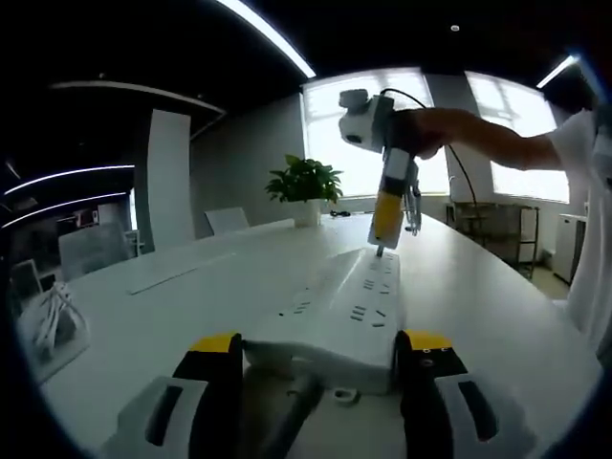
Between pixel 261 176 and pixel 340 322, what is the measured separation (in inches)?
113.20

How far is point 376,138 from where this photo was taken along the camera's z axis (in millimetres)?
229

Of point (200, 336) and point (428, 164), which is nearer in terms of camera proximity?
point (200, 336)

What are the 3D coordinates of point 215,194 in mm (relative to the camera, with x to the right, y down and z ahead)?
(-1635, -755, 3015)

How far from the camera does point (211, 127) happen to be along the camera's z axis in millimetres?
2809

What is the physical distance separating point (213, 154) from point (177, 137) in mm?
809

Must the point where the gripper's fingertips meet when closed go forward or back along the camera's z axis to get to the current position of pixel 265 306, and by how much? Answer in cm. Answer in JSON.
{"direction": "forward", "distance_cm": 6.4}

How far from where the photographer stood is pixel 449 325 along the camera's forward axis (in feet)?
0.415

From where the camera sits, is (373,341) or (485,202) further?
(485,202)

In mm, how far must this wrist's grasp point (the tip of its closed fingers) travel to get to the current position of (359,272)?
73

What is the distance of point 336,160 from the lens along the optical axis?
2.453m

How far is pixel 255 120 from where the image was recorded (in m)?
2.570

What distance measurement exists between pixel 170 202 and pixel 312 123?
219.6 centimetres

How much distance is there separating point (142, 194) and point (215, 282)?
2753 millimetres

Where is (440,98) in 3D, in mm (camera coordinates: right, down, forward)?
(1585, -1789, 1695)

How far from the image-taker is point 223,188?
9.673 feet

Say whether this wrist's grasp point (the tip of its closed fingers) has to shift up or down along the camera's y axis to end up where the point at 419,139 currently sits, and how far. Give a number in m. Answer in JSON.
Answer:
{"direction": "up", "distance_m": 0.173}

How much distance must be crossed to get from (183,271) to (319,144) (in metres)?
2.550

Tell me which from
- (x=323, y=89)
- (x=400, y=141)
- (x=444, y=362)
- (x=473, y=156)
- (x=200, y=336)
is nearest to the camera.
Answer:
(x=444, y=362)

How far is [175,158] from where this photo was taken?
2.164 m

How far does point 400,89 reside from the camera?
74.79 inches

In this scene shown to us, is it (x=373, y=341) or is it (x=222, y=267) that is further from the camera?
(x=222, y=267)

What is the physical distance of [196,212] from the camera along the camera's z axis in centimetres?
299.1

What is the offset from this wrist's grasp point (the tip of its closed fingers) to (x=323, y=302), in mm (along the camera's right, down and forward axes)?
(9, -10, 3)

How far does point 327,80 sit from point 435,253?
2.914 m

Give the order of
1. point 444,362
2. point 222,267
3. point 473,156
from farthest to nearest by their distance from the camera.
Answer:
1. point 473,156
2. point 222,267
3. point 444,362

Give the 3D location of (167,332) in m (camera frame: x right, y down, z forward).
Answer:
(-0.133, 0.083, 0.134)
